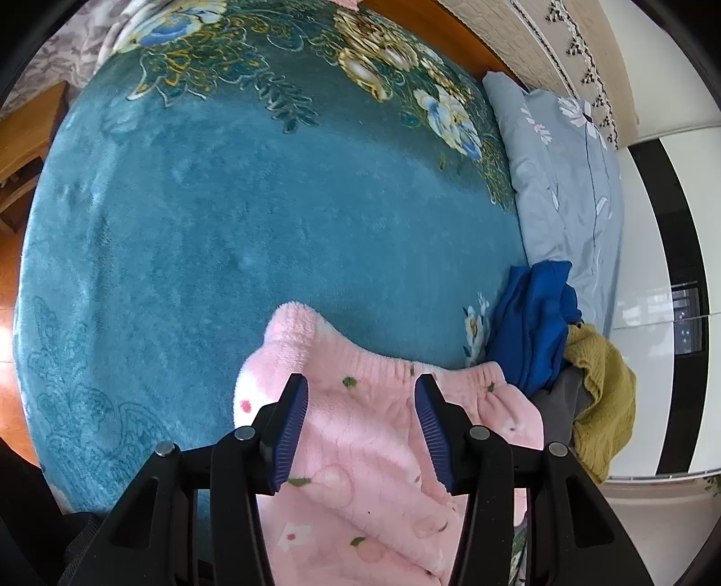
How much more distant than the pink fleece garment seen at [360, 450] is the spot at [566, 278]? (Unit: cm)
The spot at [566, 278] is farther by 27.1 cm.
Could you work out the distance between the pink fleece garment seen at [360, 450] and the spot at [541, 293]? (Unit: cm)
Estimated: 40.3 cm.
whether the spot at [162, 263] is farther from the viewer than the spot at [541, 293]
Return a boolean.
False
Camera-to-spot at [400, 152] range? (Unit: cm)
Maybe 31.3 cm.
